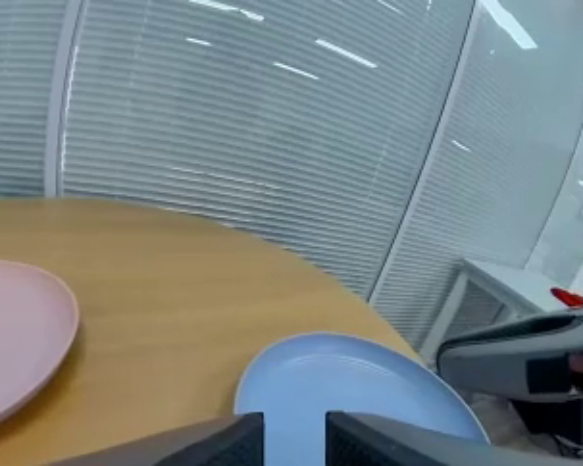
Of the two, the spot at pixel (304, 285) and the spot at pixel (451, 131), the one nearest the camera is the spot at pixel (304, 285).
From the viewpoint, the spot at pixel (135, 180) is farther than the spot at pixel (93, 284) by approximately 397 mm.
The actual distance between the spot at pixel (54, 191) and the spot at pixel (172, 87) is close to 412 mm.
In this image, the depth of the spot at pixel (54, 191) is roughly 661 mm.
